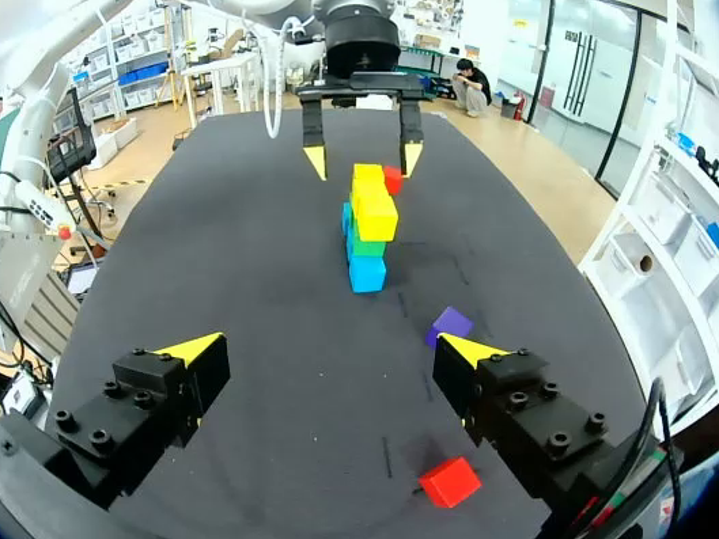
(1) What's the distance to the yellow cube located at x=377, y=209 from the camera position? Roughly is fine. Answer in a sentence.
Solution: The yellow cube located at x=377, y=209 lies at roughly 0.25 m from the camera.
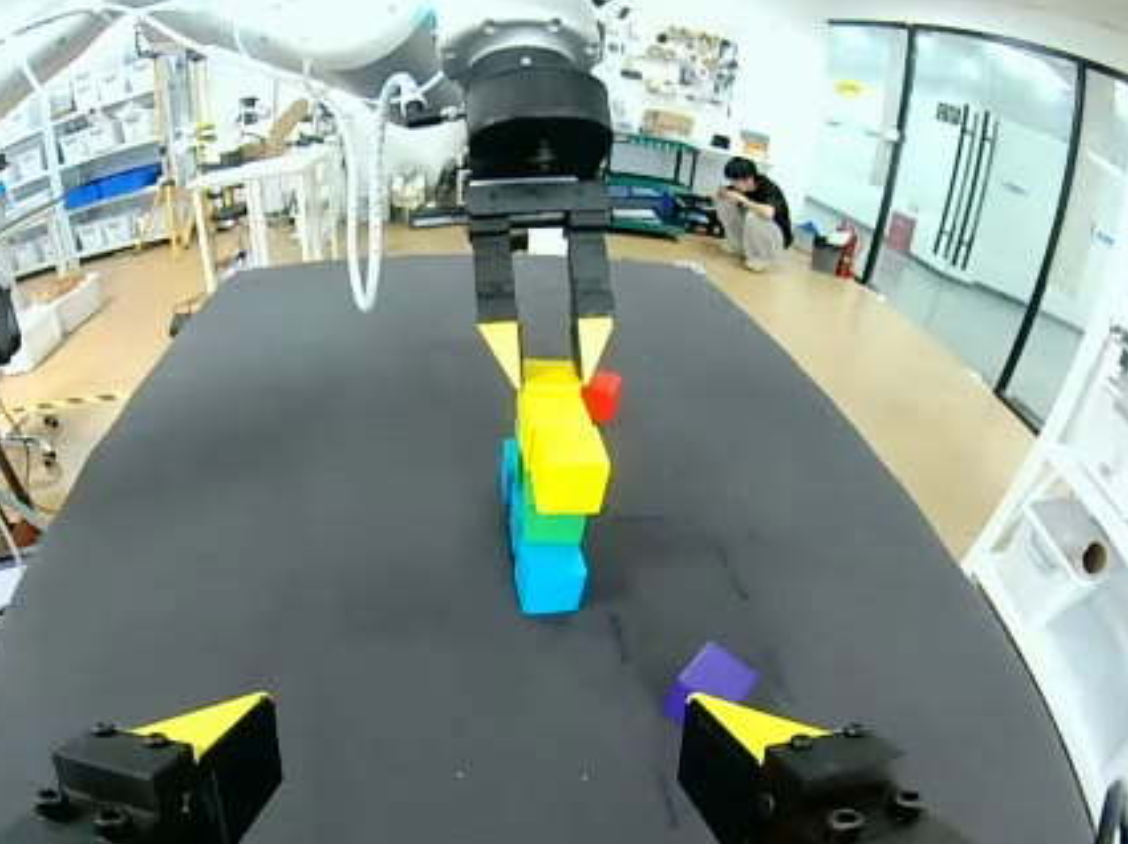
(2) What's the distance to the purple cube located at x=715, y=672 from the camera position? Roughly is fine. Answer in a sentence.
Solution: The purple cube located at x=715, y=672 lies at roughly 0.23 m from the camera.
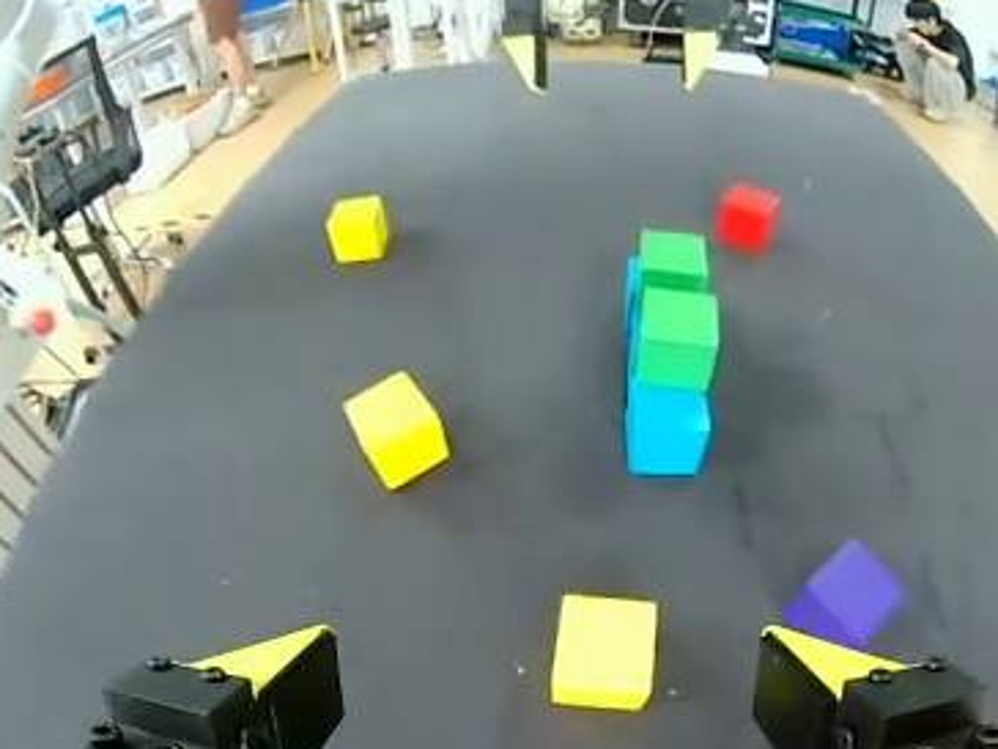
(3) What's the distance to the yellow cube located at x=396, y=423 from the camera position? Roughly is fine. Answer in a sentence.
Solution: The yellow cube located at x=396, y=423 lies at roughly 0.22 m from the camera.
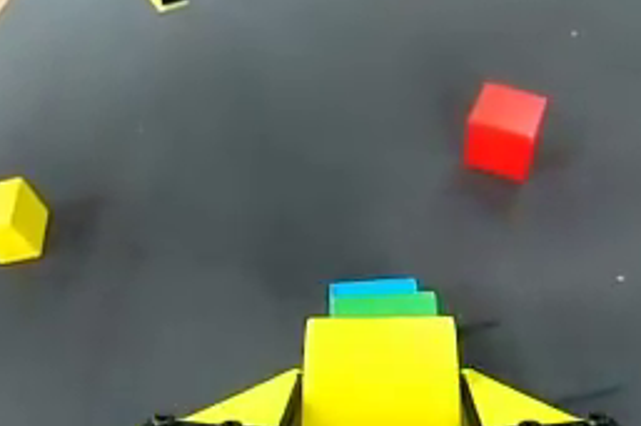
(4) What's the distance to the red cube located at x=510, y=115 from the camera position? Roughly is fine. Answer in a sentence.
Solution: The red cube located at x=510, y=115 lies at roughly 0.23 m from the camera.
